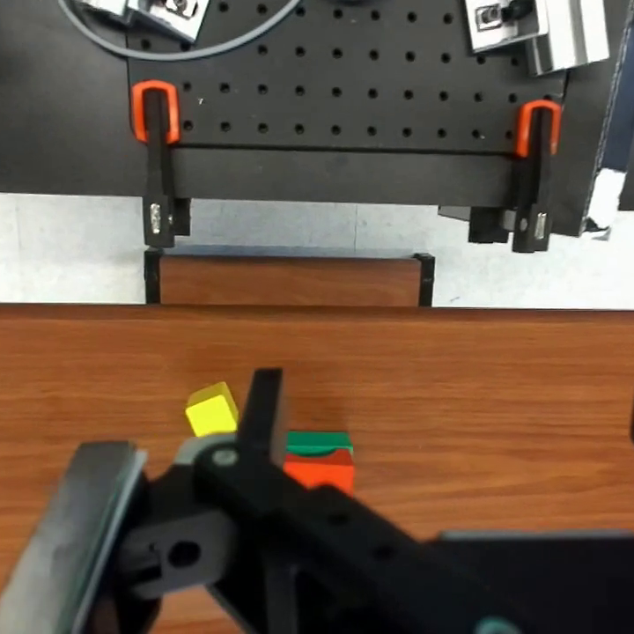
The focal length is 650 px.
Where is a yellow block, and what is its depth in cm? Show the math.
Position in the image: (210, 410)
Endpoints: (190, 421), (234, 403)
Size in pixels = sqrt((234 - 190)^2 + (421 - 403)^2) = 48 px
Actual size: about 3.3 cm
Distance = focal length * actual size / size in pixels = 650 * 3.3 / 48 = 44.7 cm
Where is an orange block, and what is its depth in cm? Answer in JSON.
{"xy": [320, 469], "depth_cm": 44.3}
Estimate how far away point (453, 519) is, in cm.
53.3
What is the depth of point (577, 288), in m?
1.285
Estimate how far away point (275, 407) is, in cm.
13.5
